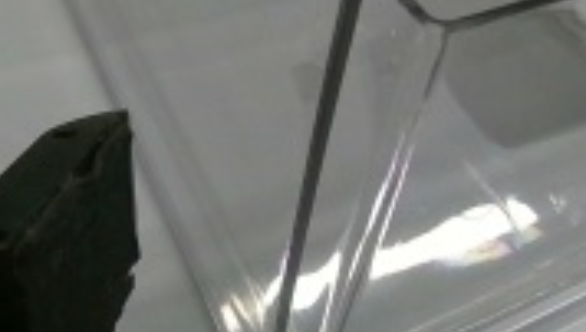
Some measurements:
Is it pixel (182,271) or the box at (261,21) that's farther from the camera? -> Pixel (182,271)
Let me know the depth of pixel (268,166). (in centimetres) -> 9.8 centimetres
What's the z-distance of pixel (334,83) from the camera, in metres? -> 0.071 metres
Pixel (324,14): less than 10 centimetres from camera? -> Yes
